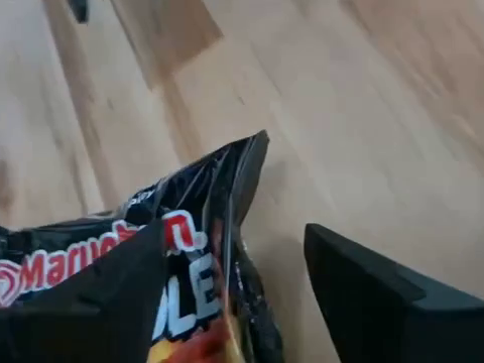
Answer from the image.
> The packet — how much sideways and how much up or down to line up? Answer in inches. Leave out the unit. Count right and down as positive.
[-0.3, 0.7]
